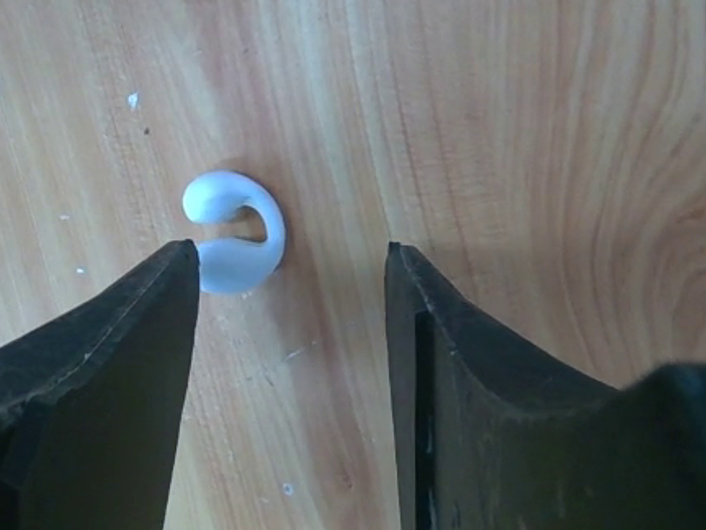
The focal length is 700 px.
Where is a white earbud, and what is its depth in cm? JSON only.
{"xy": [237, 259], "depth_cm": 16.3}
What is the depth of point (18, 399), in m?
0.071
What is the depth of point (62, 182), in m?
0.179
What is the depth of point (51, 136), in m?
0.178
